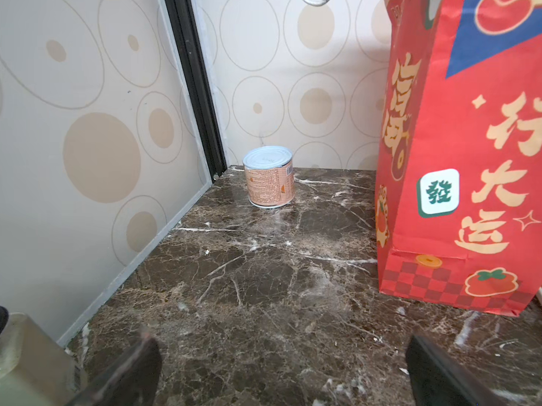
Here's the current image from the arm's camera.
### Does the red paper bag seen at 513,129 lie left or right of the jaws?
right

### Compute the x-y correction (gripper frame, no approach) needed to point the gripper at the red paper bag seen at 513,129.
right by 13.7 cm and up by 6.2 cm

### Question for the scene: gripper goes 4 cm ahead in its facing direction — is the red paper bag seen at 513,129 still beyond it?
yes

